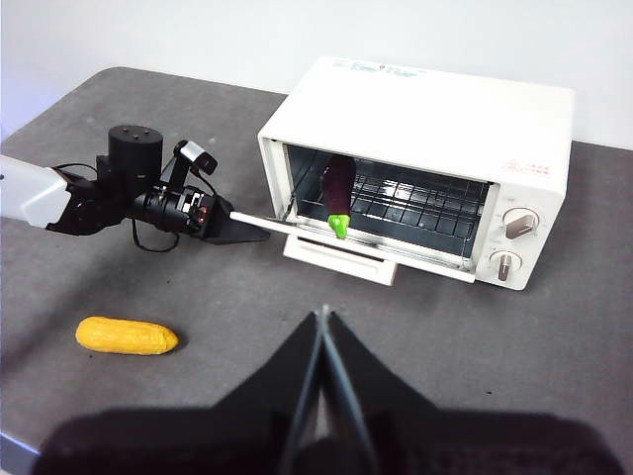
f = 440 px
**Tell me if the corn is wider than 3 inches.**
nope

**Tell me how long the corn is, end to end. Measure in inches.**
Looks like 5.0 inches.

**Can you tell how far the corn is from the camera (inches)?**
The corn sits about 22.2 inches away.

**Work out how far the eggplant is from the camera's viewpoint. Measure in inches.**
Its depth is about 23.8 inches.

